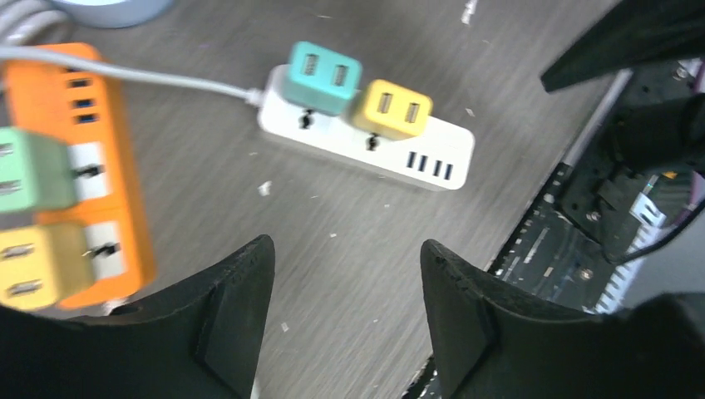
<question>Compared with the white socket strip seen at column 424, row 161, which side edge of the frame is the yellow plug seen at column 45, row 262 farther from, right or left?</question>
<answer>right</answer>
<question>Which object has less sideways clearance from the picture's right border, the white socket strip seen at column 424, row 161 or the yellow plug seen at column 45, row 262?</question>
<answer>the white socket strip</answer>
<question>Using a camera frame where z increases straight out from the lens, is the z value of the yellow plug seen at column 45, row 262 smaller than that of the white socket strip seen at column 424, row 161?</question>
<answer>yes</answer>
